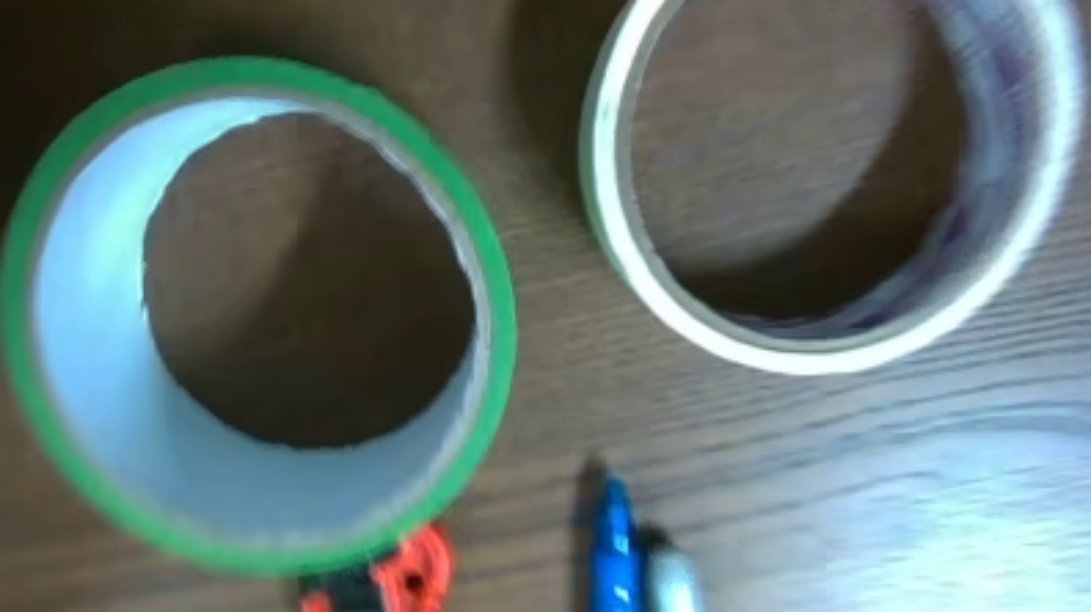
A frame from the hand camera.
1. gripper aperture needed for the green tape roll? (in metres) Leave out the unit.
0.088
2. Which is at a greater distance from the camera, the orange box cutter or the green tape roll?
orange box cutter
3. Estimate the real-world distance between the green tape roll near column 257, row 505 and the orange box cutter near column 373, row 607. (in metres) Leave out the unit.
0.050
